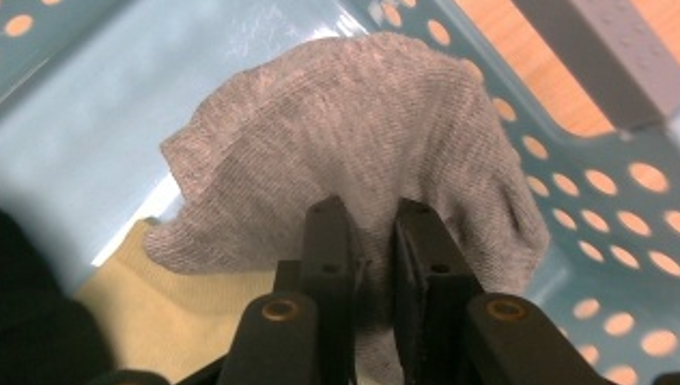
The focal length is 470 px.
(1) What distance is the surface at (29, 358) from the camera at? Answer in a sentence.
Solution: The camera sees the surface at (29, 358) at a depth of 13.7cm.
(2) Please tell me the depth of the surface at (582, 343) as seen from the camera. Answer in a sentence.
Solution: The camera sees the surface at (582, 343) at a depth of 15.1cm.
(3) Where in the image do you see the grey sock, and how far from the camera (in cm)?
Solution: (373, 132), 10.1cm
